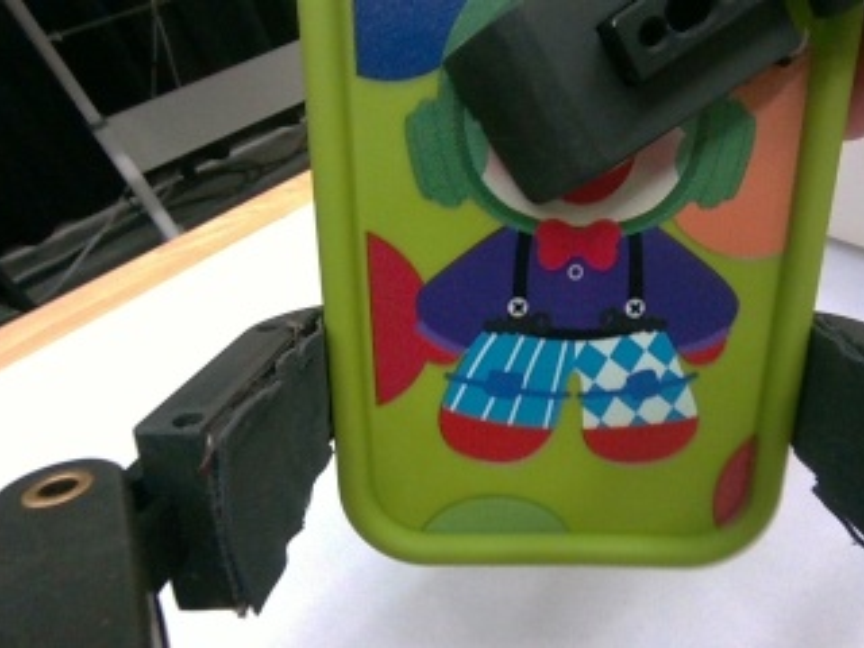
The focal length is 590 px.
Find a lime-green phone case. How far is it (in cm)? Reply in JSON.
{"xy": [568, 336], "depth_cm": 8.5}
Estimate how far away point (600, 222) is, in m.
0.081
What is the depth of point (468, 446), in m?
0.091
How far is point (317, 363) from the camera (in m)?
0.083
